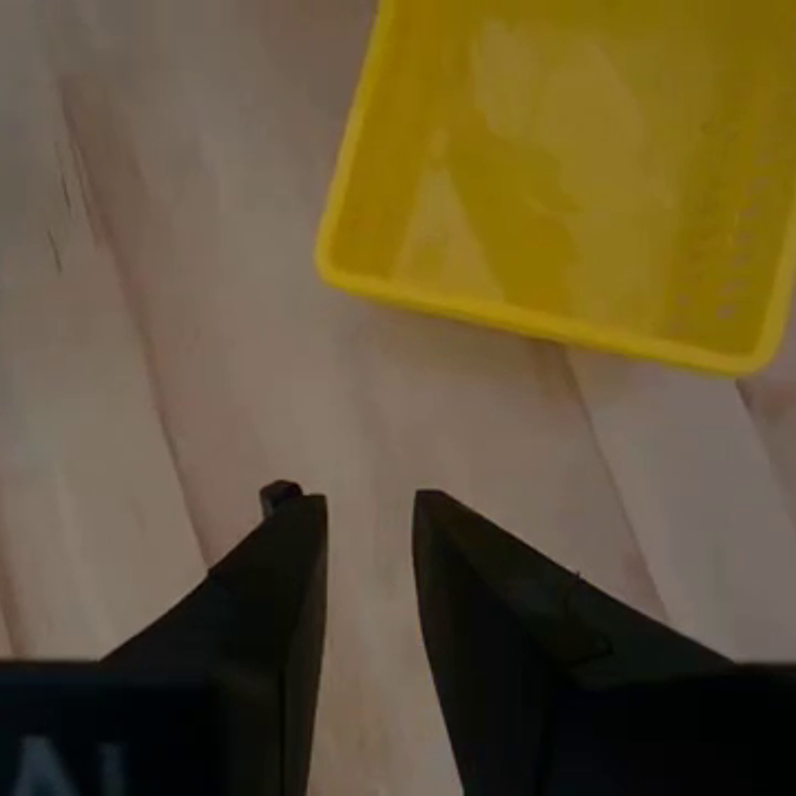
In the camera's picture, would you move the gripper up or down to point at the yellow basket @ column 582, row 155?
Move the hand up.
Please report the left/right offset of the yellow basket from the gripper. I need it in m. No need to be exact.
About 0.08 meters right, I think.
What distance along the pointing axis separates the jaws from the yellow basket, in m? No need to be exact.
About 0.16 meters along the axis.
